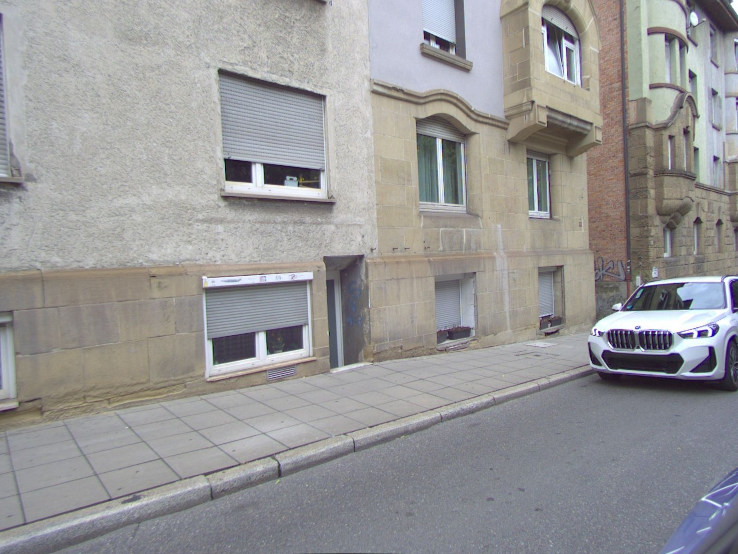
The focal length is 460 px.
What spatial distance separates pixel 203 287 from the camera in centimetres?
605

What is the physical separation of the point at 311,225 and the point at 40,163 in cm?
359

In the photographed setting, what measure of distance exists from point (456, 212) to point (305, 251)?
4.13 metres

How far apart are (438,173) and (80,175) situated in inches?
267

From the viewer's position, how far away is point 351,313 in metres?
8.36

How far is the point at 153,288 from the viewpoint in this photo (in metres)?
5.52

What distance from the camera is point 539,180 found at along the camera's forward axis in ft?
43.3

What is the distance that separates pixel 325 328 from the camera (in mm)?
7284

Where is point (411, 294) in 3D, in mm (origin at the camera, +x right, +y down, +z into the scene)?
(800, 321, 8669)

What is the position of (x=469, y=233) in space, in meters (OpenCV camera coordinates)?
(2.19, -0.91, 10.06)

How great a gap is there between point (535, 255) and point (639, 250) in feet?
27.7

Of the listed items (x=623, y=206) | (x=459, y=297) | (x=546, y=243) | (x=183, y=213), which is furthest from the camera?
(x=623, y=206)

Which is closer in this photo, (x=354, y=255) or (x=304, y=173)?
(x=354, y=255)

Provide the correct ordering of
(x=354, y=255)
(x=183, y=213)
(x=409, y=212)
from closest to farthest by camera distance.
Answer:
(x=183, y=213) < (x=354, y=255) < (x=409, y=212)

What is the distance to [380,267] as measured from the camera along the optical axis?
26.7ft

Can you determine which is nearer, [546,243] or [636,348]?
[636,348]

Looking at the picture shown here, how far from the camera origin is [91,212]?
515 centimetres

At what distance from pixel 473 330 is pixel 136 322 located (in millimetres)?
7062

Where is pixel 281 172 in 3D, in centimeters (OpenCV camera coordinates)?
(-196, -225, 1015)

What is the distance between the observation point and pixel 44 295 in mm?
4780

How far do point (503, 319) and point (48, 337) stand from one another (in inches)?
349

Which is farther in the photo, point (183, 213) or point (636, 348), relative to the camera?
point (636, 348)

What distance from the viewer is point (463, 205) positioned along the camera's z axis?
10.4 metres
